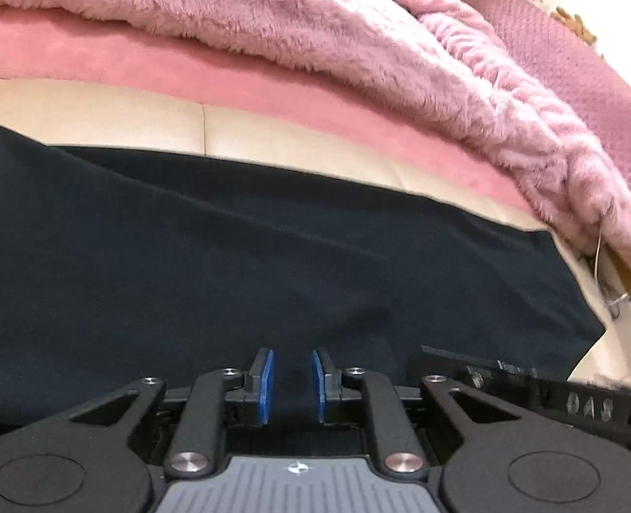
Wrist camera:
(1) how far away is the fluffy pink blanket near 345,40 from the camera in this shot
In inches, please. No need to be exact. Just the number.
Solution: 14
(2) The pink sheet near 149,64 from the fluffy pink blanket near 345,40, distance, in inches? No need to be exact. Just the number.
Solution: 8
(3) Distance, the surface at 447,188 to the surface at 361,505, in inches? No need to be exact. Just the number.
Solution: 17
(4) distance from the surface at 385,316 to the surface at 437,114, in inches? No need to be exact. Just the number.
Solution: 14
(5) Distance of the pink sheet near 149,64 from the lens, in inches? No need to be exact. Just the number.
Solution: 11
